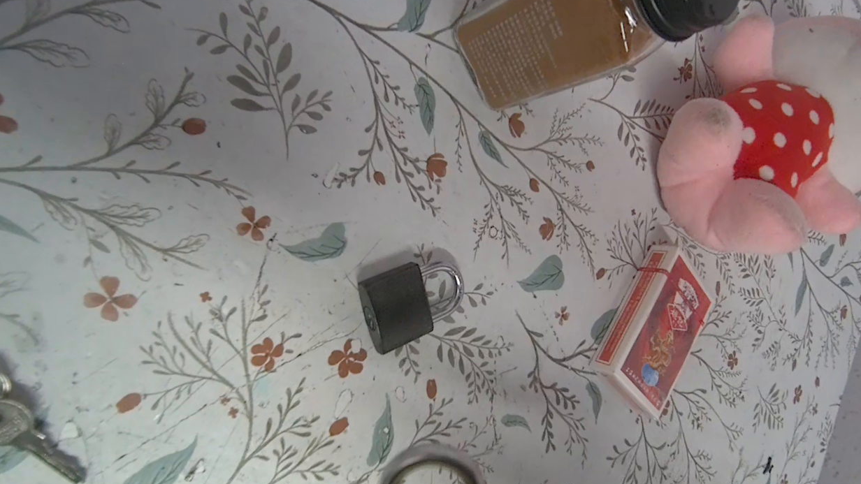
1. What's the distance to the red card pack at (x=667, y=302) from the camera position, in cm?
Approximately 29.5 centimetres.
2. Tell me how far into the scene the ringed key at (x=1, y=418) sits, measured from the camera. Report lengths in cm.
15.1 centimetres, roughly.
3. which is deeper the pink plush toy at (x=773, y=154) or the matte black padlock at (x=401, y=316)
The pink plush toy is the more distant one.
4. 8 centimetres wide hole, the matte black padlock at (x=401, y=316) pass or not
yes
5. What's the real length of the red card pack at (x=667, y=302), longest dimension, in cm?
It's 9.2 centimetres long.
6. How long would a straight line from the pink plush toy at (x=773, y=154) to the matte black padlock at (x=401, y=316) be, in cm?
It's about 22.8 centimetres.
